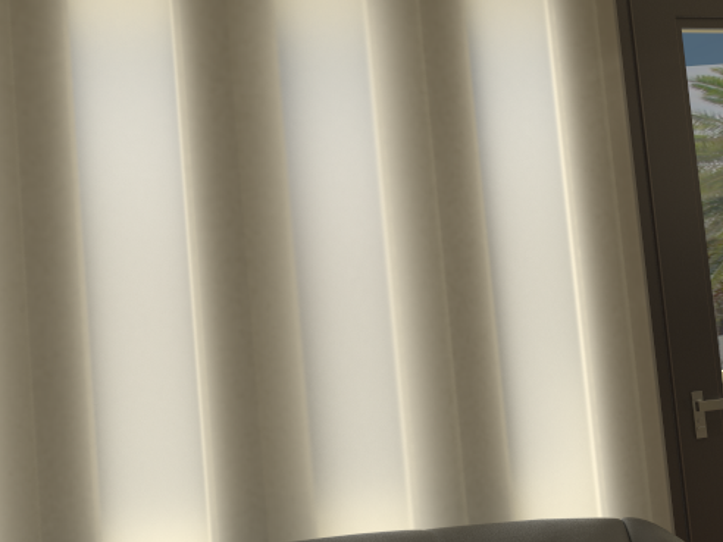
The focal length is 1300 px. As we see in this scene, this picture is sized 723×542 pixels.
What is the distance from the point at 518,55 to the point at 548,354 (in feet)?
2.70

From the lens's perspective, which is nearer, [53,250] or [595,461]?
[53,250]

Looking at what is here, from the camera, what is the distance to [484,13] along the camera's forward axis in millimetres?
3570

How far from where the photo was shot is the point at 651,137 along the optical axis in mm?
3816

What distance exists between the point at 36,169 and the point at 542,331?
142 centimetres

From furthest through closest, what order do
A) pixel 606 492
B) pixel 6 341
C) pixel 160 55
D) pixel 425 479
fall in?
1. pixel 606 492
2. pixel 425 479
3. pixel 160 55
4. pixel 6 341

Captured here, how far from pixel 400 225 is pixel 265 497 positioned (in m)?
0.78

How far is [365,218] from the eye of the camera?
3.37m

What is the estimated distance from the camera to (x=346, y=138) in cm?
337

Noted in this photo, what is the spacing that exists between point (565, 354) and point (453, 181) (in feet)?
1.85

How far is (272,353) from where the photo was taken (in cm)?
324

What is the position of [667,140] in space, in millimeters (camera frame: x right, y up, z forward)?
(886, 382, 3840)

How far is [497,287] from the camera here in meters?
3.52

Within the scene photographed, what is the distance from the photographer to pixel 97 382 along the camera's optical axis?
3053mm

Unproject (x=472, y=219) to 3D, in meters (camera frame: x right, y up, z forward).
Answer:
(0.29, 0.14, 3.50)

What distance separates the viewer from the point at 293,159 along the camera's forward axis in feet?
10.8

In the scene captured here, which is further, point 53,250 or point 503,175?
point 503,175

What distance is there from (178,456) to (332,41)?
3.71 ft

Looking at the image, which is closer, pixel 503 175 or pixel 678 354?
pixel 503 175

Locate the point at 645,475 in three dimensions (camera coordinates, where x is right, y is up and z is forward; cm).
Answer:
(77, -55, 366)

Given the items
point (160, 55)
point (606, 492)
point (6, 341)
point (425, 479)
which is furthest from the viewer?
point (606, 492)

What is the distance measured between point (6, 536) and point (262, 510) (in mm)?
617

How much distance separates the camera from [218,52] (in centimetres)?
324
